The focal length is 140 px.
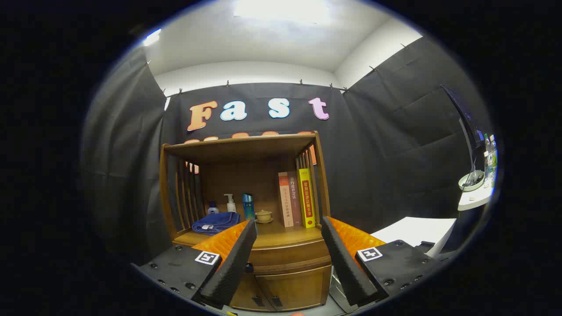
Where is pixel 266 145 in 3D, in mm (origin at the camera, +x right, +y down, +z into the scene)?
(-74, -84, 566)

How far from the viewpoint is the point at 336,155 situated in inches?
53.32

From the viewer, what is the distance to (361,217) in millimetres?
1207

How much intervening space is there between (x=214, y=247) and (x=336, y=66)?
304.3 cm

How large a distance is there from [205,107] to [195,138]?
43.2cm

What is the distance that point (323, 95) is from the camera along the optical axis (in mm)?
1627

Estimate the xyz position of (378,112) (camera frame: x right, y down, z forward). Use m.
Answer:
(0.968, -0.617, 1.177)

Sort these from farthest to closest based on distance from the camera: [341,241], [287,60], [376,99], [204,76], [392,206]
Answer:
[287,60], [204,76], [376,99], [392,206], [341,241]

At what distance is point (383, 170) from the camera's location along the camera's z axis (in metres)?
1.15

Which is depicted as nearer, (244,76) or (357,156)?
(357,156)

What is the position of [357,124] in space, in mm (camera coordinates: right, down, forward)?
(866, -540, 1510)

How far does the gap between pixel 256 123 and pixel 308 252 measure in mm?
1258

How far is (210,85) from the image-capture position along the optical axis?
1452 mm

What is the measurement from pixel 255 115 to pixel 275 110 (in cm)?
22.6

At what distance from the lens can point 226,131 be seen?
1230mm

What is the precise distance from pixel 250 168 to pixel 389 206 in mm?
1285

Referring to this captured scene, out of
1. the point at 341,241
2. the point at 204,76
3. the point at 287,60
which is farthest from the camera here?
the point at 287,60

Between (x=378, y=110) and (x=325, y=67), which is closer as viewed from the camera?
(x=378, y=110)

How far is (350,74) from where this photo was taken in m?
1.68

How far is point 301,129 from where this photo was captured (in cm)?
138.4

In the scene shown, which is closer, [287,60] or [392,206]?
[392,206]

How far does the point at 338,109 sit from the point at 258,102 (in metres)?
0.95

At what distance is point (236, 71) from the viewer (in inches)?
64.32
